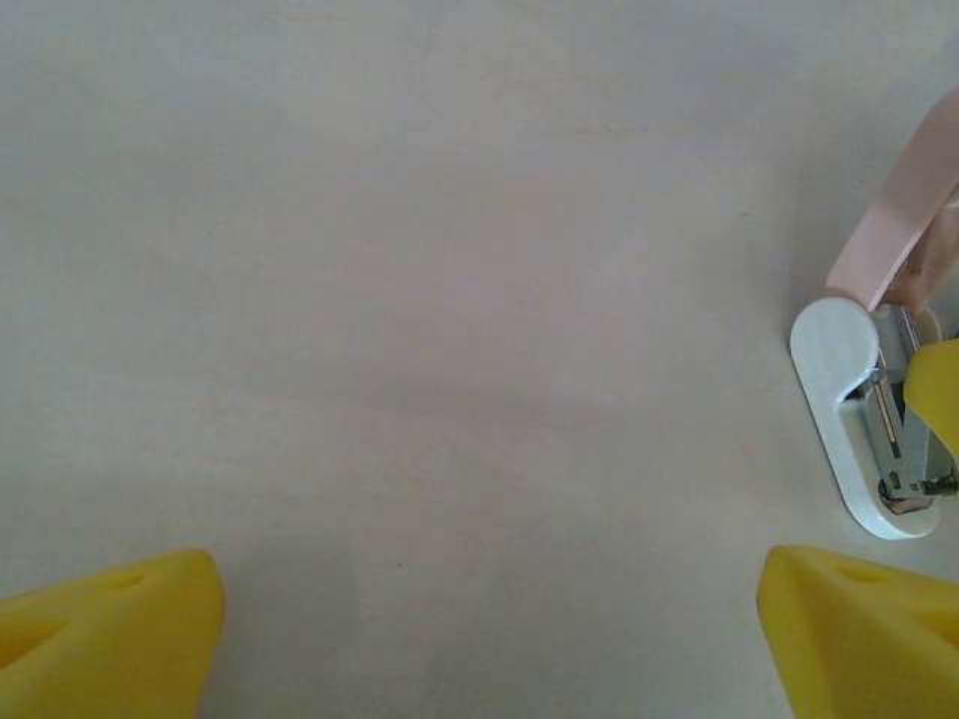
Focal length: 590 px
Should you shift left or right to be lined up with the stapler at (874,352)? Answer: right
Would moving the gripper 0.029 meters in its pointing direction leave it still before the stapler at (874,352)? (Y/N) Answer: Y
